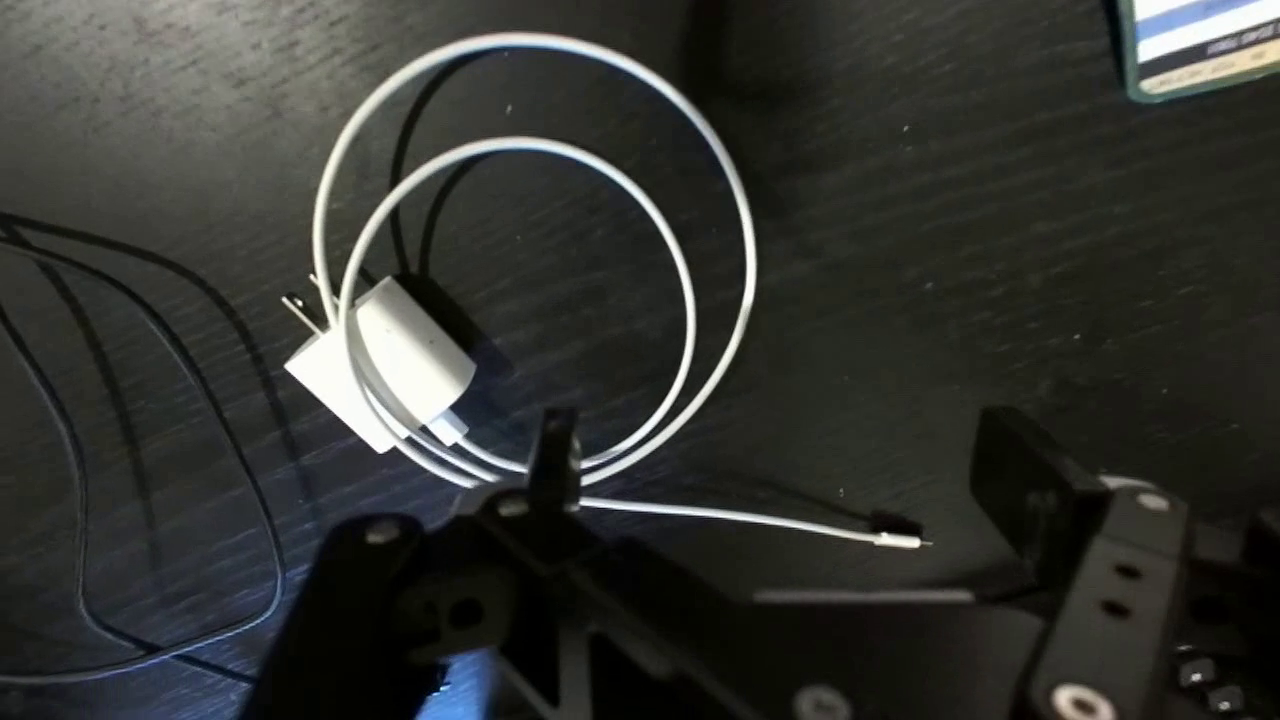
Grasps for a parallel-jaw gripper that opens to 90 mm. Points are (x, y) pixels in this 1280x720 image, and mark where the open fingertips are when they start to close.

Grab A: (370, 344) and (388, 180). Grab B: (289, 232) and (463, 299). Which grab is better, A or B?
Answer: B

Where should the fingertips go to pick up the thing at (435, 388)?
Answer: [[288, 225], [445, 271]]

